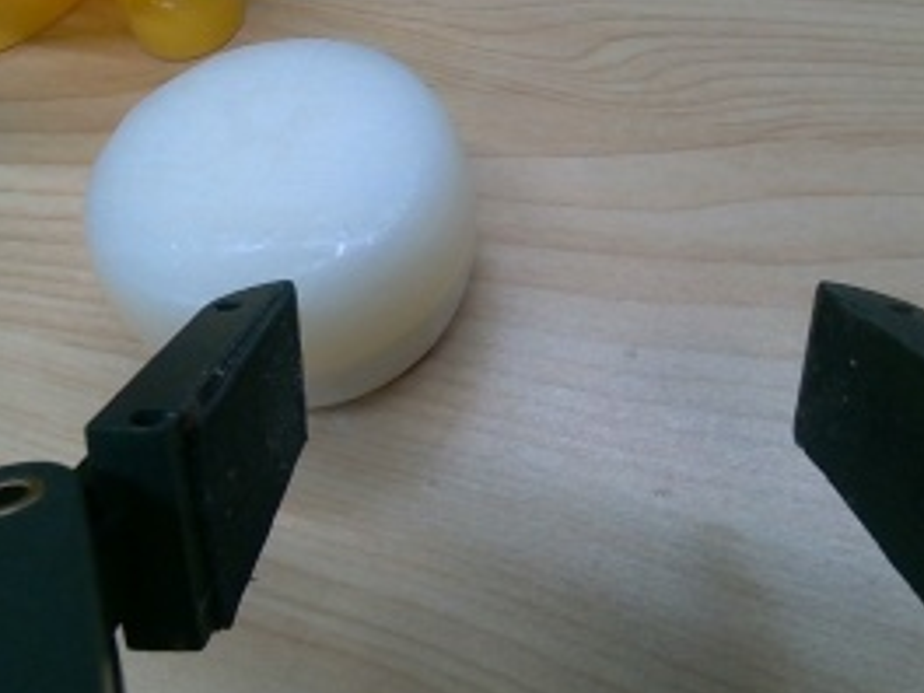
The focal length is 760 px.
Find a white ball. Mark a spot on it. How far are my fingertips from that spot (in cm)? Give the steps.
Where the fingertips would meet: at (549, 348), depth ≈ 11.2 cm
White ball: at (281, 169), depth ≈ 12.3 cm
Forward = object depth − fingertip depth = 12.3 − 11.2 = 1.1 cm
Right of the fingertips ≈ -4.2 cm
Down from the fingertips ≈ -2.8 cm
Distance = √(forward² + right² + down²) = √(1.1² + (-4.2)² + (-2.8)²) = 5.2 cm
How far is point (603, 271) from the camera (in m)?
0.152
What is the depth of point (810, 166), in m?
0.162
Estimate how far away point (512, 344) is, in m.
0.145
